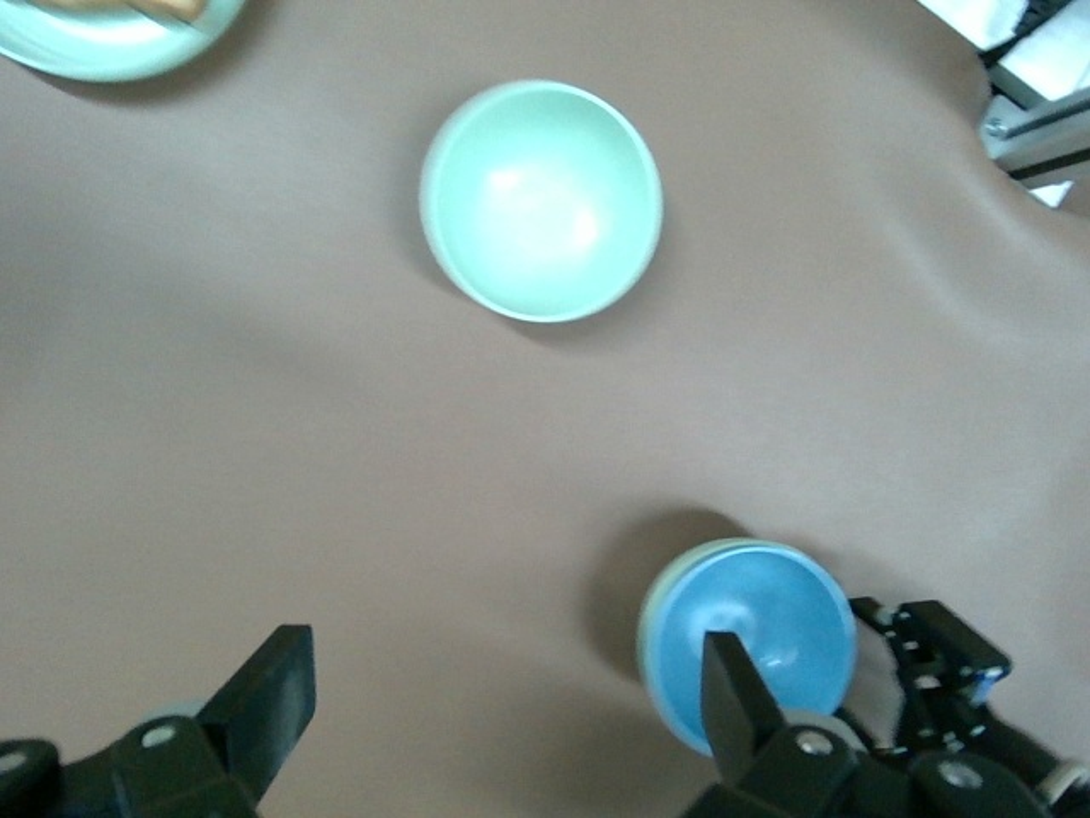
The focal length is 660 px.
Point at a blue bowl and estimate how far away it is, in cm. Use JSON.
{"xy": [755, 588], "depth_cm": 45.4}
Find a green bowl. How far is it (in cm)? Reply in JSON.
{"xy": [539, 186], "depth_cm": 42.4}
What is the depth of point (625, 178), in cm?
39.8
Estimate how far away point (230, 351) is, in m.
0.43
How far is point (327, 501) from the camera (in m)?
0.44
